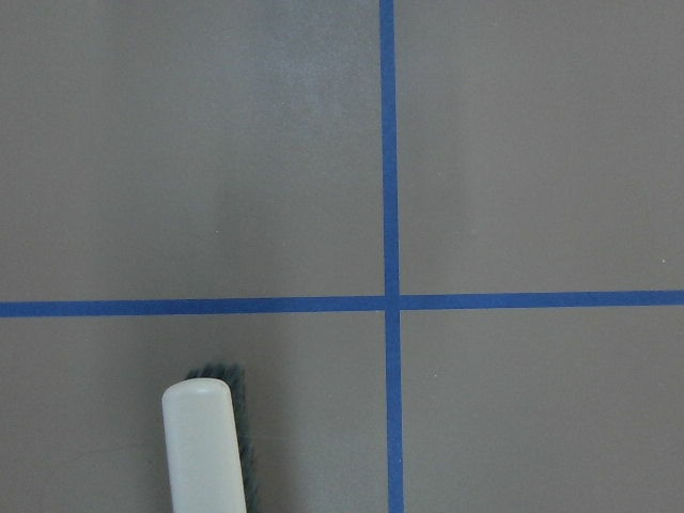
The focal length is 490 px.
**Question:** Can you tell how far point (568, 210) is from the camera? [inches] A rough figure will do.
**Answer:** roughly 13 in

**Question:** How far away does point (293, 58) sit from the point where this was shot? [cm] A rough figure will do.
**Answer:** roughly 33 cm

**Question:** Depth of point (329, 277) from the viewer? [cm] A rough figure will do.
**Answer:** roughly 33 cm

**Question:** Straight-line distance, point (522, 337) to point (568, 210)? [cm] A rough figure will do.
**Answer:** roughly 9 cm

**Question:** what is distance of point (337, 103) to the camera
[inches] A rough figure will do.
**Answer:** roughly 13 in

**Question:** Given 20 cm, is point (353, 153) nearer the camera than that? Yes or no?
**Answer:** no

